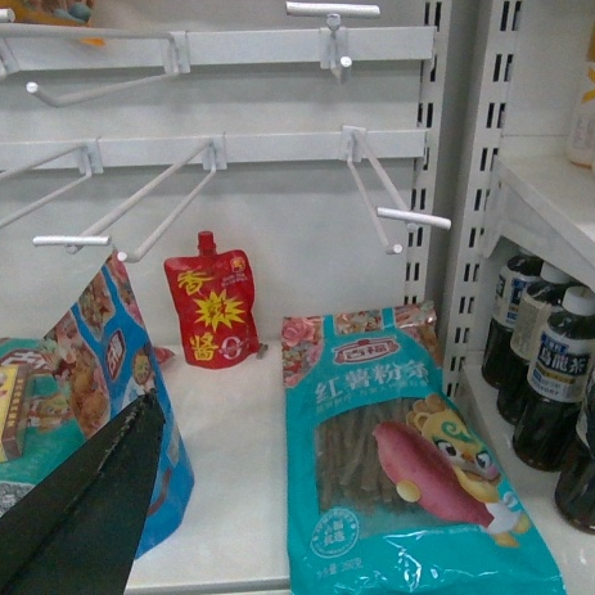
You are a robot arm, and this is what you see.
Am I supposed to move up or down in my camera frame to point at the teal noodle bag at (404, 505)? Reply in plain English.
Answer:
To point right at the teal noodle bag at (404, 505), the image-frame shift for the gripper is down.
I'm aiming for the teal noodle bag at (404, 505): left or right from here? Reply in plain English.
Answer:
Aligning the TCP with the teal noodle bag at (404, 505) requires a shift to the right.
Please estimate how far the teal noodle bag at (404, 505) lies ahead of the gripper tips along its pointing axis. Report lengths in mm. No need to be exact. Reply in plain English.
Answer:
The teal noodle bag at (404, 505) lies ahead of the gripper tips, along the gripper axis, by 198 mm.
